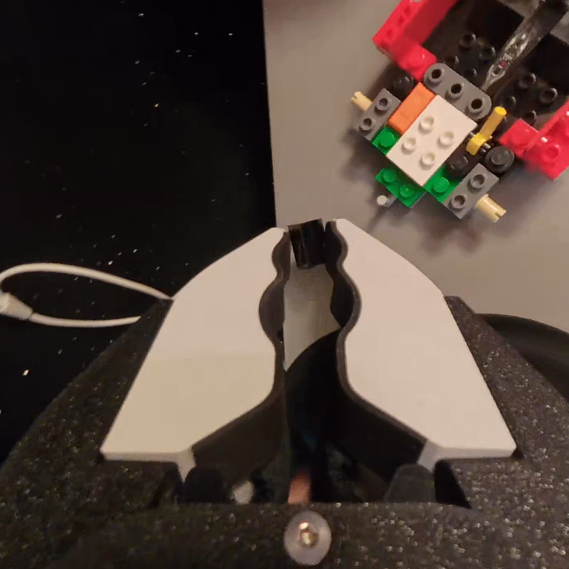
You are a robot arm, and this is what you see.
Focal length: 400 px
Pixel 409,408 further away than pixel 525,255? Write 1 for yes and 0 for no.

0

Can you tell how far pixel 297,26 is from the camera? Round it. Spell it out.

Sixteen centimetres.

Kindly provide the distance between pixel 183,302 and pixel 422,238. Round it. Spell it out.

Nine centimetres.

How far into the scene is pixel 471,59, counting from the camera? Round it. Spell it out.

Twelve centimetres.

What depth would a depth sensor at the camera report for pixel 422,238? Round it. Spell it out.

Fourteen centimetres.

